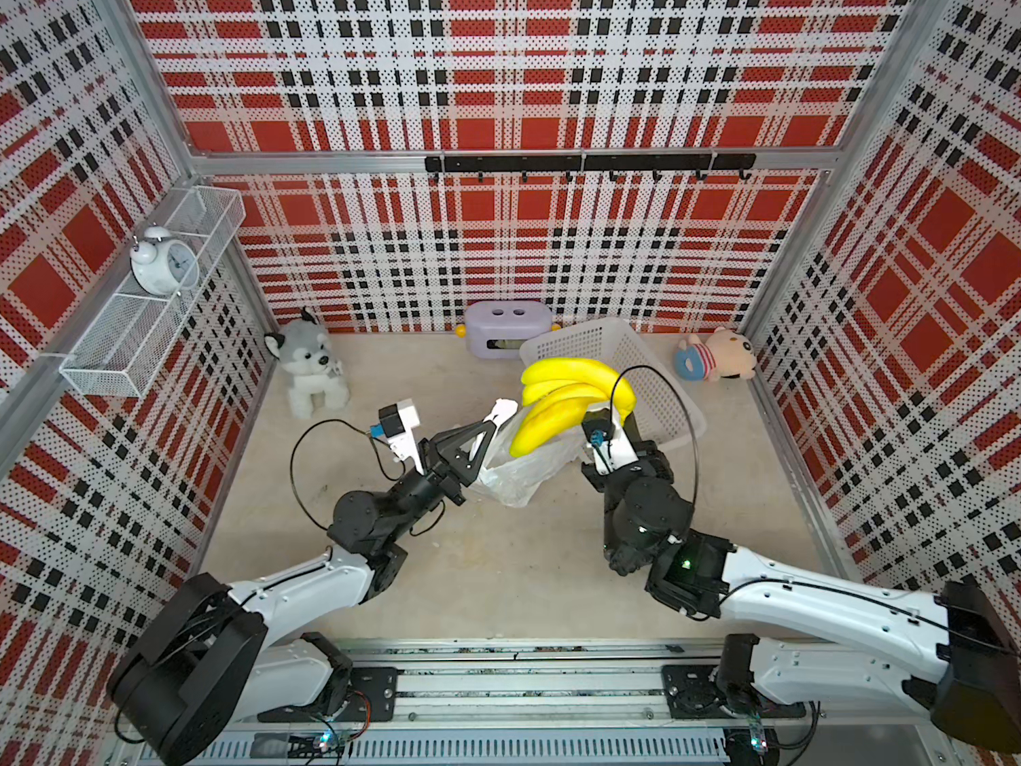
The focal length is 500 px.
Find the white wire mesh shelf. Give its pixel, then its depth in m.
(123, 346), 0.707 m
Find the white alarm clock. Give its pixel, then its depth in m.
(164, 265), 0.707 m
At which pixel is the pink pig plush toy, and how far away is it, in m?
(726, 354), 1.105 m
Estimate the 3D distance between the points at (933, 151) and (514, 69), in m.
0.65
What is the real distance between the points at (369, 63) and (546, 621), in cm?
95.6
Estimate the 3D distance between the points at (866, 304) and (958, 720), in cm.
68.5
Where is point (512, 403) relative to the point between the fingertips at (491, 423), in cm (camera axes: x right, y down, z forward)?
2.7, -2.7, -0.9
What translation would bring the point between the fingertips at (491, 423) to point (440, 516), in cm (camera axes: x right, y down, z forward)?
-7.0, 13.0, 3.0
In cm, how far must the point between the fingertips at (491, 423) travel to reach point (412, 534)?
19.7
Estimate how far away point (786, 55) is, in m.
0.80
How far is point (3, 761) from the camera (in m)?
0.57
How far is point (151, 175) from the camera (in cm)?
83.5
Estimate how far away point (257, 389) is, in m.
1.19
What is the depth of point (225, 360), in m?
1.06
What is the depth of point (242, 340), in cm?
113.2
